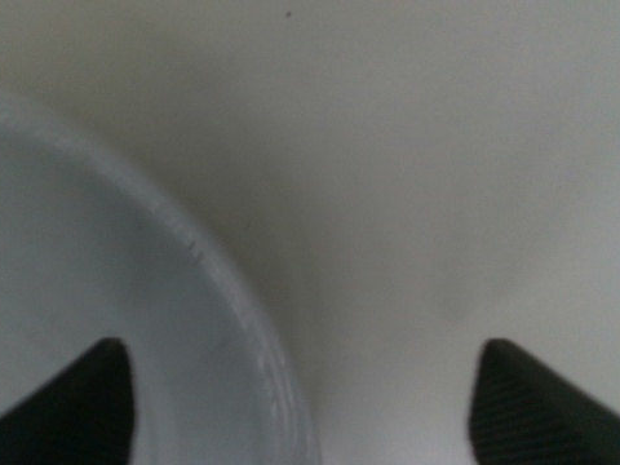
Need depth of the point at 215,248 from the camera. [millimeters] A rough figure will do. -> 134
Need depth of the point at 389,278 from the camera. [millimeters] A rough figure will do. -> 134
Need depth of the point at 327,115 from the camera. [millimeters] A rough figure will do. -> 125
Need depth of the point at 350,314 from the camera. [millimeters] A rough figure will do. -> 137
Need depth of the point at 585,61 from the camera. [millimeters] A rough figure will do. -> 122
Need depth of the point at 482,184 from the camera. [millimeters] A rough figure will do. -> 129
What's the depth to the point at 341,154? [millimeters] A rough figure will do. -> 127
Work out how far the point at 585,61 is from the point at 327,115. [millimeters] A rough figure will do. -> 52
